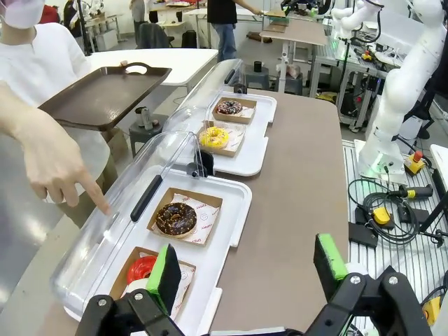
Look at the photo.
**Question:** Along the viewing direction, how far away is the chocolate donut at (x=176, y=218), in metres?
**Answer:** Approximately 0.560m.

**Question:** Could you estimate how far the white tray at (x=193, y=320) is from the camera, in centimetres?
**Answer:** Approximately 41.9cm.

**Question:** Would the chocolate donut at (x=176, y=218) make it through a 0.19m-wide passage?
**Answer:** Yep.

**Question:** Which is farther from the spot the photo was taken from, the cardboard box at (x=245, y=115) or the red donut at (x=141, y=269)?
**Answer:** The cardboard box.

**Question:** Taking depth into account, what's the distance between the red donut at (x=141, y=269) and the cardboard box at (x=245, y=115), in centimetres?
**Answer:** Approximately 63.2cm.

